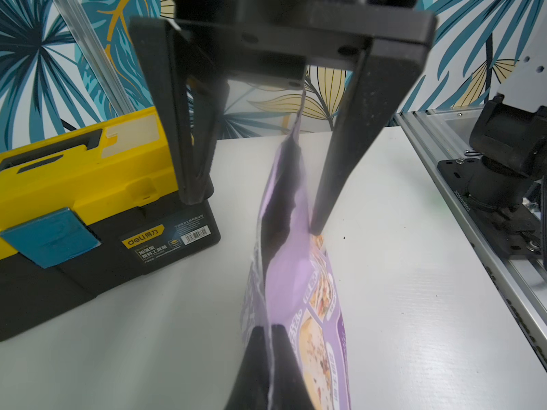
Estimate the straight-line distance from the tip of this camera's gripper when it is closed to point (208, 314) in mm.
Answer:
242

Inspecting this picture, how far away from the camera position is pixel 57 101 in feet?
1.576

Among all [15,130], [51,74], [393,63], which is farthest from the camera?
[51,74]

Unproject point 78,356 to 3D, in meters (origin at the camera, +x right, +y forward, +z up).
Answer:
(-0.250, 0.288, -0.181)

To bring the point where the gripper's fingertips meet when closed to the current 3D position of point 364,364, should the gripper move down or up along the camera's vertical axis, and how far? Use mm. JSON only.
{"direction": "down", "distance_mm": 109}

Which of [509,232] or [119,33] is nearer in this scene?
[509,232]

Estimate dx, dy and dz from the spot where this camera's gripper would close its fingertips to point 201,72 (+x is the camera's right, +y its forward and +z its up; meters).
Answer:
(-0.035, 0.020, 0.113)

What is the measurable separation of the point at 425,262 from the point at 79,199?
43.4 centimetres

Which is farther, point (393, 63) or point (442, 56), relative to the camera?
point (442, 56)

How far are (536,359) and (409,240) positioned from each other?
0.159 meters

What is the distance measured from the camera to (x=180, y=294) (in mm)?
330

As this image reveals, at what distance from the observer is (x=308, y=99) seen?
23.86 inches

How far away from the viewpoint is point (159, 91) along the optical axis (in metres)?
0.101

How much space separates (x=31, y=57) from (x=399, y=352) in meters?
0.765

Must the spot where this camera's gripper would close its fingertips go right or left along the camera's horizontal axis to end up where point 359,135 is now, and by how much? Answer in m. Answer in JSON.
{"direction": "right", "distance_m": 0.037}

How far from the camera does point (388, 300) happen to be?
0.955ft

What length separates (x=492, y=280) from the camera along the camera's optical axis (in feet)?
0.961

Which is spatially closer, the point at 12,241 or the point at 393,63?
the point at 393,63

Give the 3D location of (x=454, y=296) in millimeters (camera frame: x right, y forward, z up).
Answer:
(219, 285, -104)

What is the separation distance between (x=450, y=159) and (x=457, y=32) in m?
0.264

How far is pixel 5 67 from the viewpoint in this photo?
39.7 cm

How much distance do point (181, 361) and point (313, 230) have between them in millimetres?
256

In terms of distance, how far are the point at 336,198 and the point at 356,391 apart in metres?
0.224

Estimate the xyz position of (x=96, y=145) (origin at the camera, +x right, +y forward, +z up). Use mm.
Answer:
(-230, 292, 73)

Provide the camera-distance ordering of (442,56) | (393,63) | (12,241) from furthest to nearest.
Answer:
(442,56) → (12,241) → (393,63)

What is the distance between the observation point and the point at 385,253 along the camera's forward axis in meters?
0.336

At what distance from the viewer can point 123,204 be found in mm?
260
